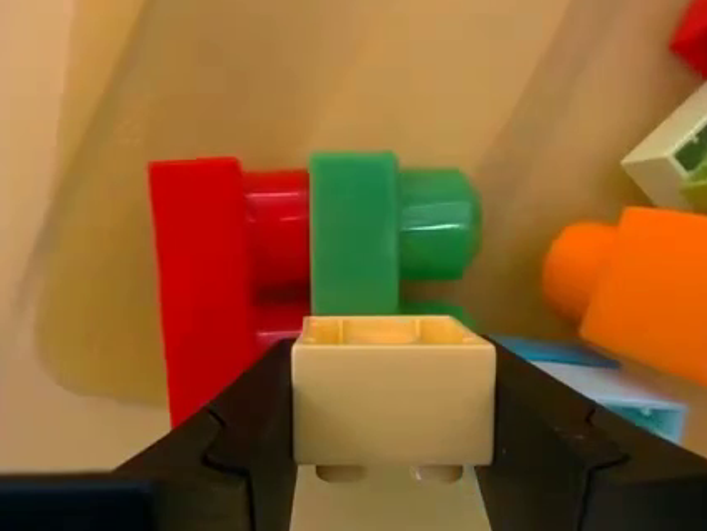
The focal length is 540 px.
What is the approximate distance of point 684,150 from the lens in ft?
0.441

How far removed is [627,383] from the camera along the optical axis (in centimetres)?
12.2

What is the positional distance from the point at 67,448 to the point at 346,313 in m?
0.093

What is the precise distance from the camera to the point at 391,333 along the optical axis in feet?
0.338

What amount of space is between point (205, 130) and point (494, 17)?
0.082 m

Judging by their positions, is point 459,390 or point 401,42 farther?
point 401,42

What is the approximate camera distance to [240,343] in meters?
0.115

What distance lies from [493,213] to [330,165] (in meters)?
0.056

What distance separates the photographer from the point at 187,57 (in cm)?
13.8

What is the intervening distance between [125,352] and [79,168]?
0.166ft

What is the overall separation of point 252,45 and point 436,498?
13.5cm

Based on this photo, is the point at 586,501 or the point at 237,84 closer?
the point at 586,501

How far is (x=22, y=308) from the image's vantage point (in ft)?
0.464

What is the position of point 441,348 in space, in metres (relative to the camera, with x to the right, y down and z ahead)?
(0.014, 0.013, 0.086)

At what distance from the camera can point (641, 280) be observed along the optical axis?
0.114 m

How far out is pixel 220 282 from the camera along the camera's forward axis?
0.374 feet

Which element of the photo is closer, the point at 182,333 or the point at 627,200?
the point at 182,333

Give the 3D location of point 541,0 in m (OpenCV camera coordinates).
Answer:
(0.050, -0.070, 0.144)

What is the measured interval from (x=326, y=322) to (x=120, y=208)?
0.235 feet

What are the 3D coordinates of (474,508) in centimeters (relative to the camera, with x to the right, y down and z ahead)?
(3.5, 7.0, 15.7)

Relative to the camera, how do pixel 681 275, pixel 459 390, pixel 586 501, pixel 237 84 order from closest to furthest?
pixel 586 501 → pixel 459 390 → pixel 681 275 → pixel 237 84

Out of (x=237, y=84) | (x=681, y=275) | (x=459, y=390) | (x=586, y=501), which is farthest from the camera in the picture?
(x=237, y=84)

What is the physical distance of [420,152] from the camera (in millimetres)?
145
